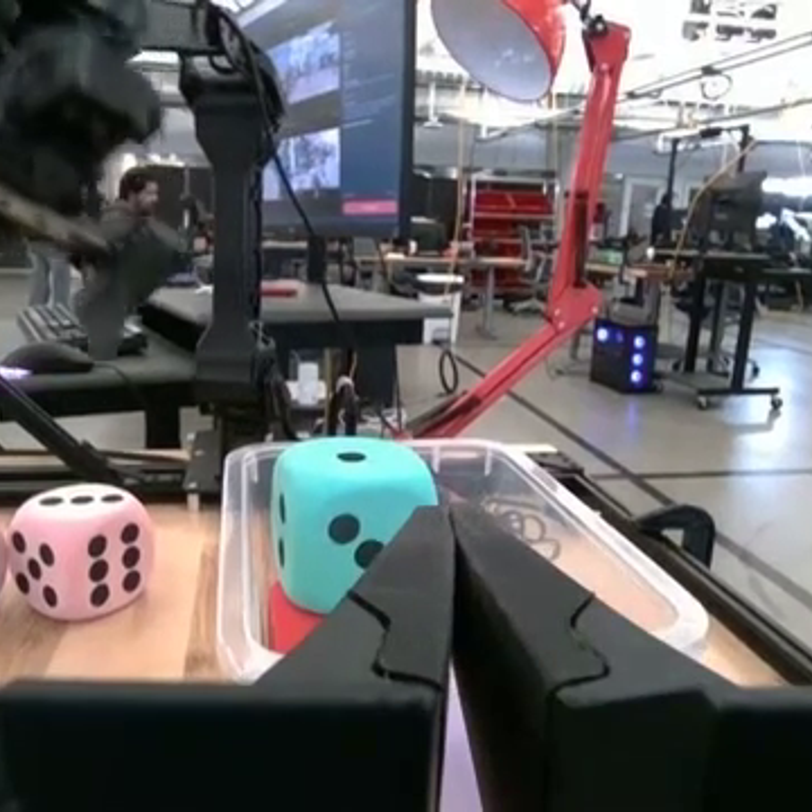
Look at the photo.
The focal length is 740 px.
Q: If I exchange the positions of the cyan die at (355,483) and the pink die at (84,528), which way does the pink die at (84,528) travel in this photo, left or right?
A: Right.
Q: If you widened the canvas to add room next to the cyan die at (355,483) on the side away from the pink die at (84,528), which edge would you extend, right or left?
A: Right.
